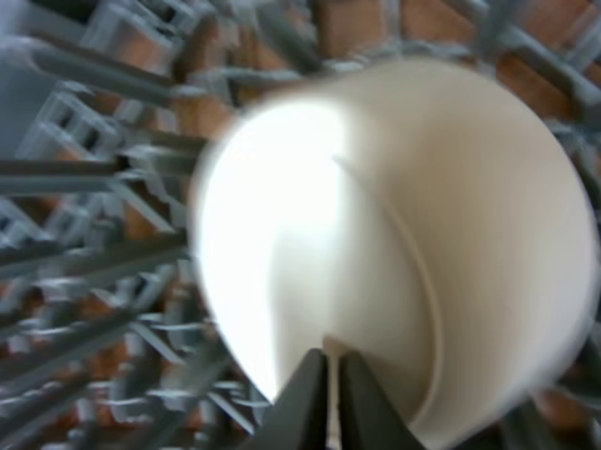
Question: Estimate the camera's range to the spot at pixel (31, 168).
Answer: About 171 millimetres

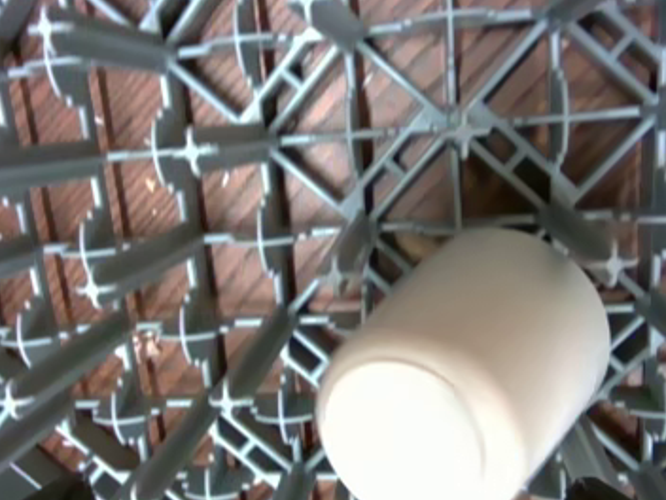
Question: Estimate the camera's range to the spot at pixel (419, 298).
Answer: About 172 millimetres

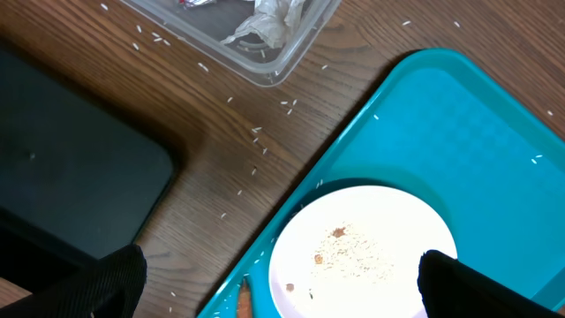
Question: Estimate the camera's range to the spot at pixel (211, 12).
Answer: About 253 millimetres

